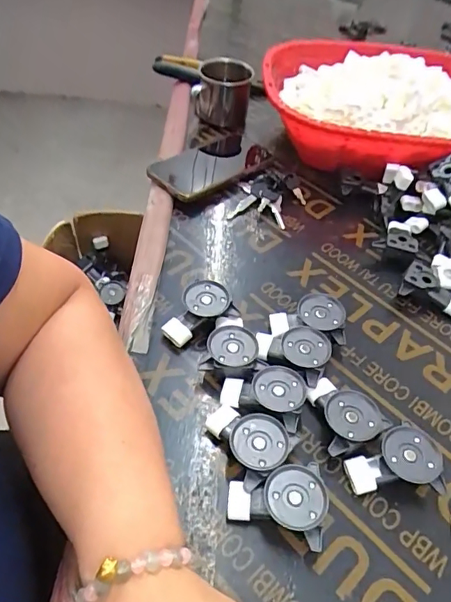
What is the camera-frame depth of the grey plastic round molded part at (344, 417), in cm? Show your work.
Edge pixels: (318, 380), (366, 443)
Physical size across the view ~ 6.4 cm
Size in the image = sqrt((366 - 318)**2 + (443 - 380)**2) = 79 px
Focal length ~ 480 px
Distance from the camera = focal length * physical size / size in the image = 480 * 6.4 / 79 = 38.9 cm
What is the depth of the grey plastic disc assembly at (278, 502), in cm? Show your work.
Edge pixels: (227, 508), (328, 508)
Physical size across the view ~ 7.2 cm
Size in the image = 328 - 227 = 101 px
Distance from the camera = focal length * physical size / size in the image = 480 * 7.2 / 101 = 34.2 cm
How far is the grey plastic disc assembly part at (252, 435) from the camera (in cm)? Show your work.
Edge pixels: (220, 406), (283, 463)
Physical size across the view ~ 6.5 cm
Size in the image = sqrt((283 - 220)**2 + (463 - 406)**2) = 85 px
Distance from the camera = focal length * physical size / size in the image = 480 * 6.5 / 85 = 36.7 cm
